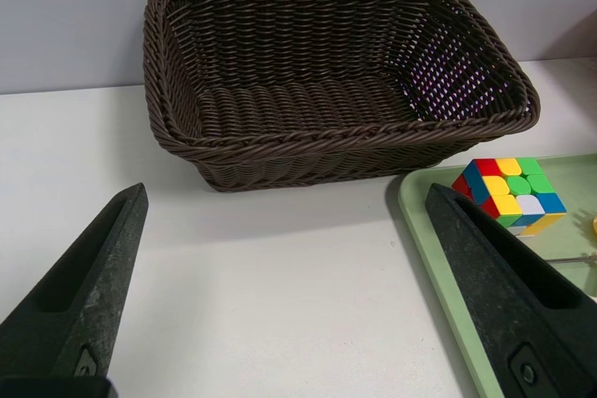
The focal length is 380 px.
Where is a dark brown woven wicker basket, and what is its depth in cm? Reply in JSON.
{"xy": [311, 90], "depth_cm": 41.2}
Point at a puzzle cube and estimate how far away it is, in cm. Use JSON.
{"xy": [505, 183], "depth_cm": 29.3}
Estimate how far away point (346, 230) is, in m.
0.331
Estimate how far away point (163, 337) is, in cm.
27.6
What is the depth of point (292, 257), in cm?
31.4
